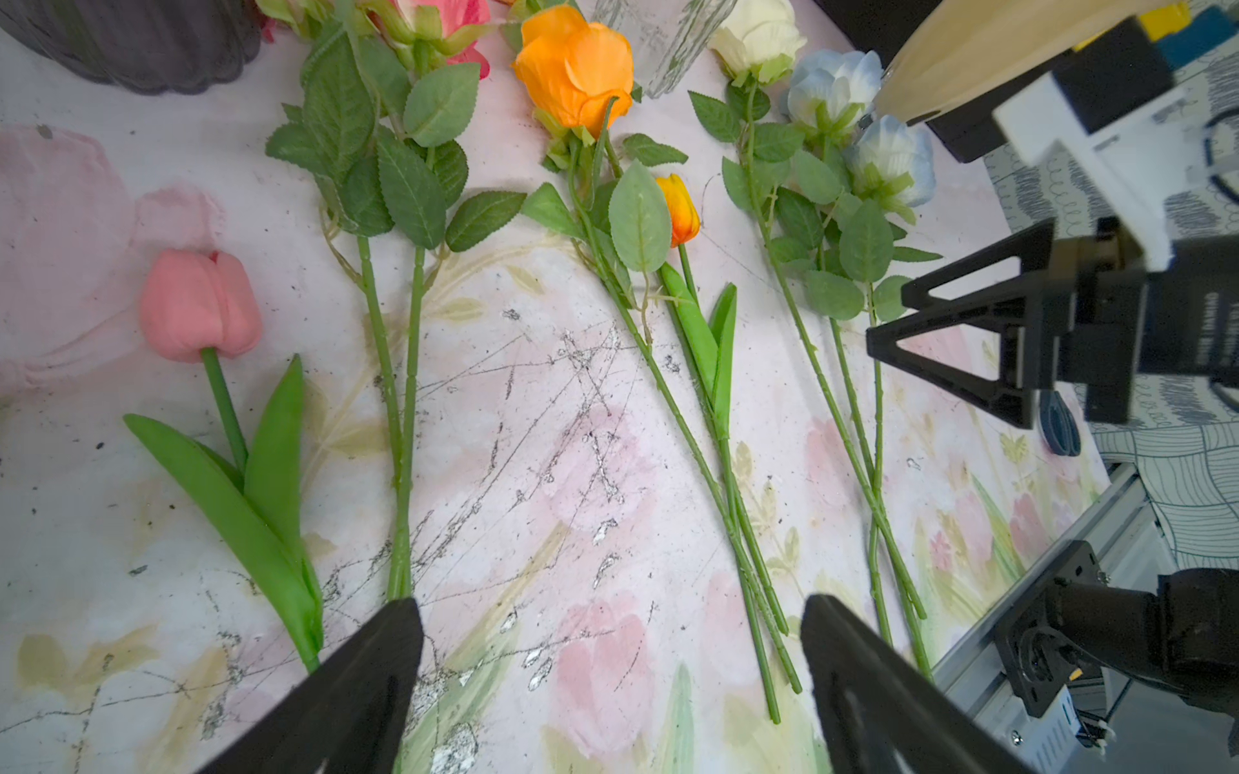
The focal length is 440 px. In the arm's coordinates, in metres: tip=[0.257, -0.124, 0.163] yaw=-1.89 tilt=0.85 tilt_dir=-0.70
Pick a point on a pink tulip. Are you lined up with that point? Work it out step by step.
Pink tulip: pixel (201, 304)
Going straight down, the gripper lands at: (499, 565)
Error right in the image ≈ -0.129 m
Error up in the image ≈ 0.095 m
Image right, in the arm's axes = (cos(yaw), sin(yaw)) = (cos(-1.89), sin(-1.89)) = (-0.314, -0.949)
Image up, in the arm's axes = (-sin(yaw), cos(yaw)) = (0.949, -0.314)
Move = error right × image right + error up × image up = -0.129 × (-0.314, -0.949) + 0.095 × (0.949, -0.314) = (0.131, 0.093) m
New position = tip + move = (0.257, -0.124) + (0.131, 0.093) = (0.388, -0.031) m
Length of the move = √(0.131² + 0.093²) = 0.161 m
Lined up (within 0.02 m)? 0.161 ≥ 0.02, so no
